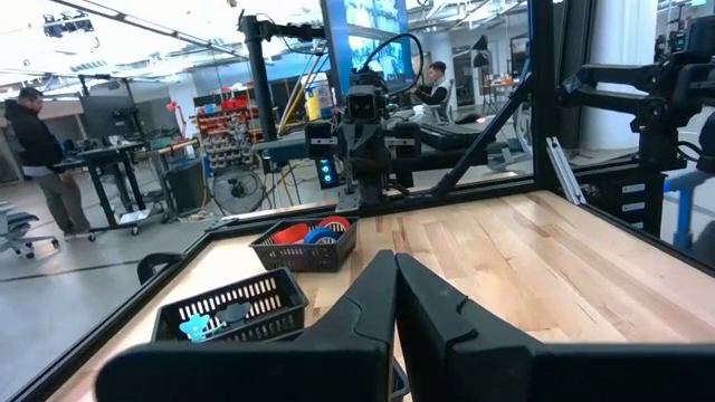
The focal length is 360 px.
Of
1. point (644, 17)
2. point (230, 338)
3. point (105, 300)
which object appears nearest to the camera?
point (230, 338)

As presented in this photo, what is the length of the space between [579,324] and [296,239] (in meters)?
0.451

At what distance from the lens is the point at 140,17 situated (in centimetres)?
405.1

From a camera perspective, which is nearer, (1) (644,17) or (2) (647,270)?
(2) (647,270)

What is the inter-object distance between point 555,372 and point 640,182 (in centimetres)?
94.9

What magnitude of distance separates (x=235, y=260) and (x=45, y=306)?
8.905 feet

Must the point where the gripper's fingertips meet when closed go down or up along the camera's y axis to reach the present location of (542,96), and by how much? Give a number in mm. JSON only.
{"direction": "up", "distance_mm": 243}

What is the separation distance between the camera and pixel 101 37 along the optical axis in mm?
4085

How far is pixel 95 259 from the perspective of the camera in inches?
123.23

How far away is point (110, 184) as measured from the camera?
157.15 inches

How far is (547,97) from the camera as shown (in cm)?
74.1

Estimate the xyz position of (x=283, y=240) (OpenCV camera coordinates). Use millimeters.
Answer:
(-140, 64, 655)

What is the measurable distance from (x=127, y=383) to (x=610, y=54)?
14.727ft

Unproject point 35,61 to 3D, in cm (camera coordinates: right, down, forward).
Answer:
(-365.0, -160.6, 402.2)

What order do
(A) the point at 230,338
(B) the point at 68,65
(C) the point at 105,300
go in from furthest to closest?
(B) the point at 68,65 → (C) the point at 105,300 → (A) the point at 230,338

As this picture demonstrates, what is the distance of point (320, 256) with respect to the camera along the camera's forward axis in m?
0.575

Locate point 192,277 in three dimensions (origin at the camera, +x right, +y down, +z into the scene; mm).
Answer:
(-289, 124, 619)

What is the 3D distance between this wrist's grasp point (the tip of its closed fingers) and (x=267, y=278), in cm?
39.2

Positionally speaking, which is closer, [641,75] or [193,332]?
[193,332]

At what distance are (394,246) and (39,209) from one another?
5155 mm

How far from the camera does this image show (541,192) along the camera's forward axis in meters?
0.752

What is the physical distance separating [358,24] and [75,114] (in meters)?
4.319

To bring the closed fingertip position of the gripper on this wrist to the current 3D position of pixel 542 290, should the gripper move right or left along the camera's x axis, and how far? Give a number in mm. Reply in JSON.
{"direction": "right", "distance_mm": 213}

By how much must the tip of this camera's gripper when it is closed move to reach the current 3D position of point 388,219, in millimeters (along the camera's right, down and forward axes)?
(47, 11, 650)

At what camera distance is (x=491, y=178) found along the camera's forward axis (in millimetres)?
851

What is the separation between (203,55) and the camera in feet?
14.118

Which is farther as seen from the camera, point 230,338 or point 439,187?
point 439,187
